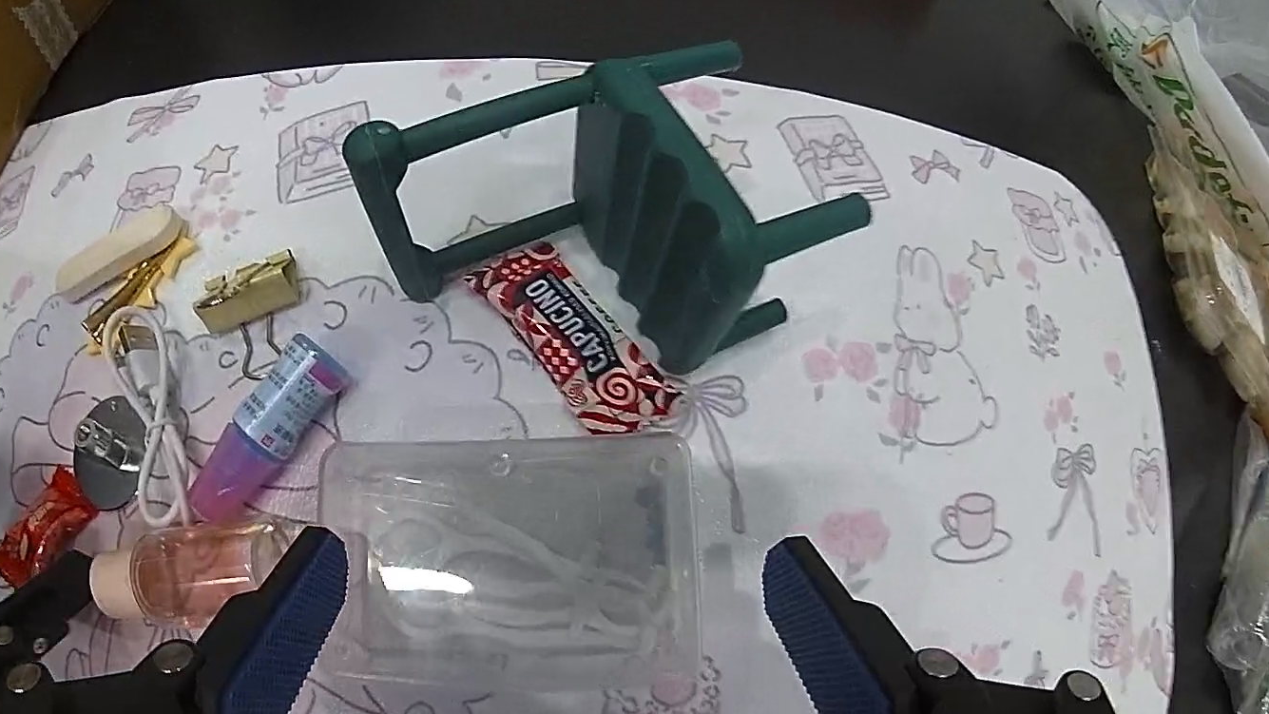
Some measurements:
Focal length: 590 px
Query: Suppose someone exchanges the positions of the purple tube and the red candy seen at 595,364; where would the red candy seen at 595,364 sit relative to the purple tube in the photo, right or left?
1: right 2: left
Result: 2: left
Query: Is the purple tube neither right of the centre nor in the exact middle of the photo?
1: yes 2: no
Result: 1: yes
